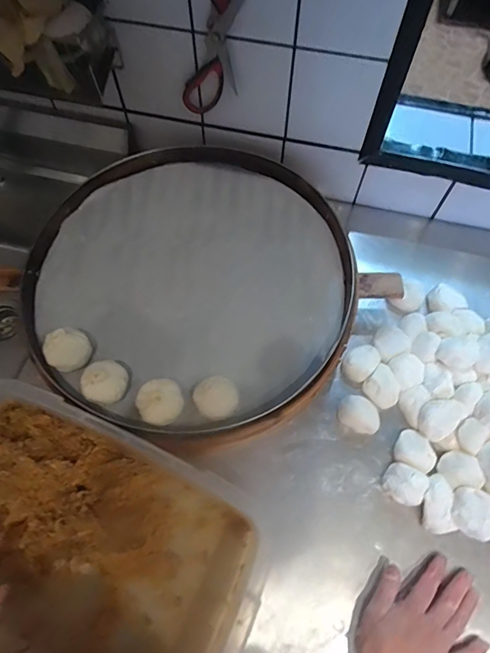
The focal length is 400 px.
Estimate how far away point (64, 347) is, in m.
0.523
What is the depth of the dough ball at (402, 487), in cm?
54.2
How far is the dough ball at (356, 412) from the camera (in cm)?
59.6
